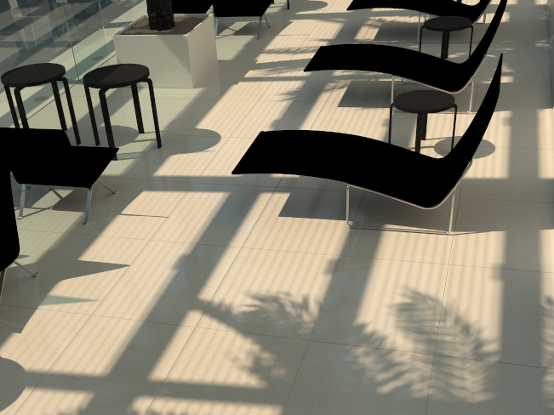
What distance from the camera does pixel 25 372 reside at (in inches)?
188

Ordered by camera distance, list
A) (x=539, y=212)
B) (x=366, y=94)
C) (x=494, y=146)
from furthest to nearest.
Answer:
(x=366, y=94) → (x=494, y=146) → (x=539, y=212)

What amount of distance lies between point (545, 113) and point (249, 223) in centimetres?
369

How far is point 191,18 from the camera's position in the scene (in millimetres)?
10421

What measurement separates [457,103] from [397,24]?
11.1 feet

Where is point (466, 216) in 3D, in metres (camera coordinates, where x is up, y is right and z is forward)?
(-0.09, 1.57, 6.39)

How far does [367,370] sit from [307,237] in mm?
1782

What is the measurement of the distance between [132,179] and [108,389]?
3.24 meters

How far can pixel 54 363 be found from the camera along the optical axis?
4852 millimetres

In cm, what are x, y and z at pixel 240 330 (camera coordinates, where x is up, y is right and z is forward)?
(-84, -25, 510)

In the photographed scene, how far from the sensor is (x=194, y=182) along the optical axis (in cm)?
733

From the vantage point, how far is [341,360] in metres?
4.75

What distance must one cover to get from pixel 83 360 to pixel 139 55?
18.8ft

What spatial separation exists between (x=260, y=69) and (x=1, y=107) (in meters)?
3.42

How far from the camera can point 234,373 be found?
15.3ft

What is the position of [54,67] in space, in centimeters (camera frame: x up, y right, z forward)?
(147, -239, 825)

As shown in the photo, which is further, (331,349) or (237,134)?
(237,134)

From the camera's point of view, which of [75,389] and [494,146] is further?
[494,146]

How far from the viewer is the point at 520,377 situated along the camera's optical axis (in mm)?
4522

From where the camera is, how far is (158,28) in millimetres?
9954

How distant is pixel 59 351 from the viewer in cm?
497

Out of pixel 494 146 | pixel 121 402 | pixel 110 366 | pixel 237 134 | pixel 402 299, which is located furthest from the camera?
pixel 237 134

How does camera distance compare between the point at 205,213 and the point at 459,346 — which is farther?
the point at 205,213
